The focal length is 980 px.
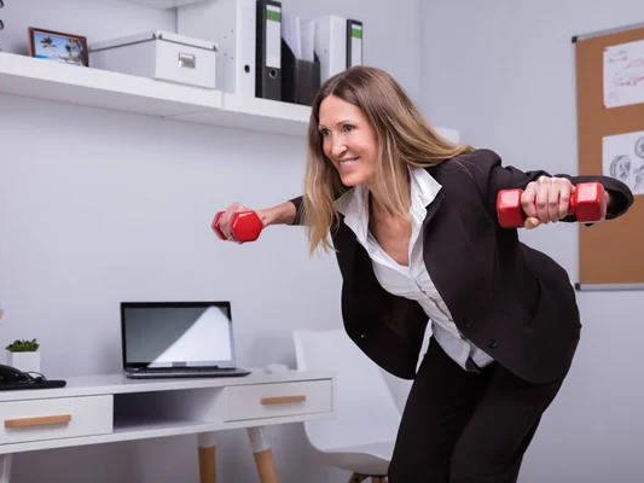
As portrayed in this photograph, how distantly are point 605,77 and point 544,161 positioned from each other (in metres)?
0.41

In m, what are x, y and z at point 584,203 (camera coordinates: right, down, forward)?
(0.42, -0.06, 1.54)

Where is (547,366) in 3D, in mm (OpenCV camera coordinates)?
(452, 250, 1948)

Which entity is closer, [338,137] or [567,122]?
[338,137]

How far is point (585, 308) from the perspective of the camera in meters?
3.74

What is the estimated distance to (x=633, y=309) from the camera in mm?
3595

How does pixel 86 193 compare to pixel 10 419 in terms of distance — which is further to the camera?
pixel 86 193

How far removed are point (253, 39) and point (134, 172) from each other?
1.89 ft

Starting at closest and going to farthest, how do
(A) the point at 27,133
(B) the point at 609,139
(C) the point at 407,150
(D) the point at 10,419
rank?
(C) the point at 407,150, (D) the point at 10,419, (A) the point at 27,133, (B) the point at 609,139

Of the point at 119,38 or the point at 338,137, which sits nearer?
the point at 338,137

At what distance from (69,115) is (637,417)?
2.27 meters

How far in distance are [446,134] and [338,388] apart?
1118 mm

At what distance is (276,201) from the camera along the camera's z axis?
363cm

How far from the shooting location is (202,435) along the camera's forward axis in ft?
10.1

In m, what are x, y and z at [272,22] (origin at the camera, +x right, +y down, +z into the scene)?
(-0.16, -0.72, 3.19)

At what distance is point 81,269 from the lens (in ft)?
9.89

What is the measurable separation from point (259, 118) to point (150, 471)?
1.21 meters

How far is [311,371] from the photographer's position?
9.90ft

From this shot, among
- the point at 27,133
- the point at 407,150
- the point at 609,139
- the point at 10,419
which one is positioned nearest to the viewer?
the point at 407,150

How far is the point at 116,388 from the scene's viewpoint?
252 centimetres

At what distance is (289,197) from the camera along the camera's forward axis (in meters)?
3.67

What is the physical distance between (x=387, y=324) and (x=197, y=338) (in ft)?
3.10

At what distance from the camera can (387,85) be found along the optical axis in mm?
1979
